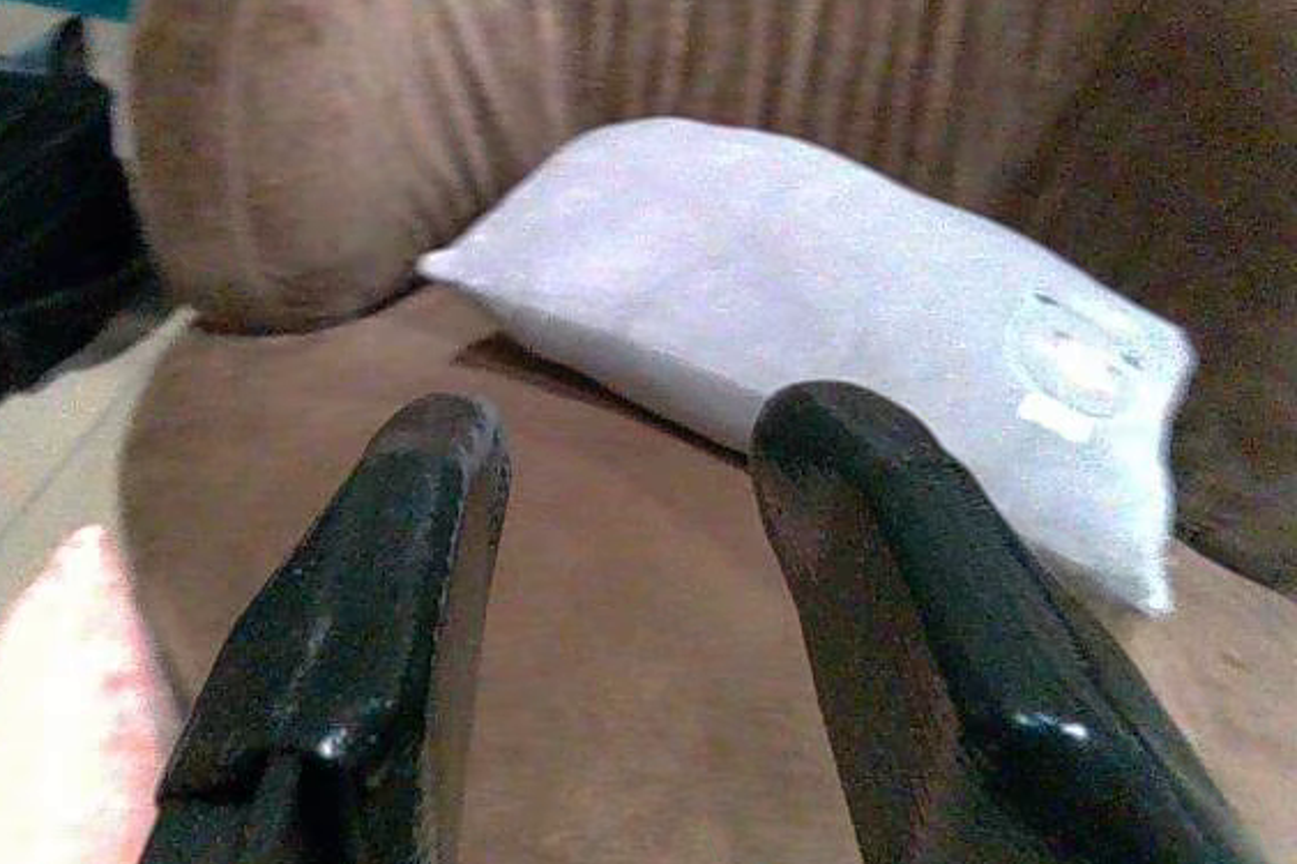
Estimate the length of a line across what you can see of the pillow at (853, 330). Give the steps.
Actual size: about 38.9 cm
Endpoints: (519, 185), (1167, 468)
Apparent size = sqrt((1167 - 519)^2 + (468 - 185)^2) = 707 px
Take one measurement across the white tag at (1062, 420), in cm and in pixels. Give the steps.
Actual size: about 3.6 cm
Endpoints: (1020, 401), (1091, 434)
Apparent size = sqrt((1091 - 1020)^2 + (434 - 401)^2) = 78 px
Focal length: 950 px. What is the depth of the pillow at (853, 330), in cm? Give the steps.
Distance from the camera = focal length * actual size / apparent size = 950 * 38.9 / 707 = 52.3 cm
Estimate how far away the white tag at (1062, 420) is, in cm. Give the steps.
Distance from the camera = focal length * actual size / apparent size = 950 * 3.6 / 78 = 43.8 cm
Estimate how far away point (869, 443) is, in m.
0.08
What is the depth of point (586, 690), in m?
0.46
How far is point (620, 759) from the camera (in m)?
0.44
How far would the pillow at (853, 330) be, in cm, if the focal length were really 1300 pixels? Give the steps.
Distance from the camera = focal length * actual size / apparent size = 1300 * 38.9 / 707 = 71.5 cm
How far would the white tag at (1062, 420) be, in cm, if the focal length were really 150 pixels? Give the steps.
Distance from the camera = focal length * actual size / apparent size = 150 * 3.6 / 78 = 6.9 cm
